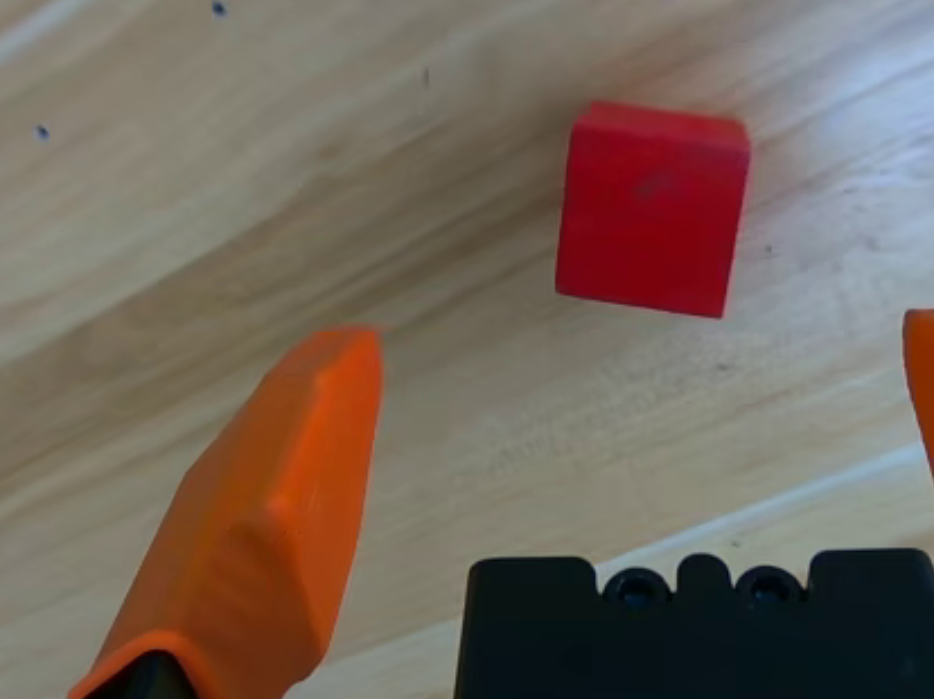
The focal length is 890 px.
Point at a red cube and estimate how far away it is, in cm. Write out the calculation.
Position in the image: (653, 206)
Endpoints: (564, 194), (738, 221)
Size in pixels = sqrt((738 - 564)**2 + (221 - 194)**2) = 176 px
True size ~ 3.9 cm
Depth = focal length * true size / size in pixels = 890 * 3.9 / 176 = 19.7 cm
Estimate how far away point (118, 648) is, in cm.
7.9
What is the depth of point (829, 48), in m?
0.221
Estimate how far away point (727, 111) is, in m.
0.229
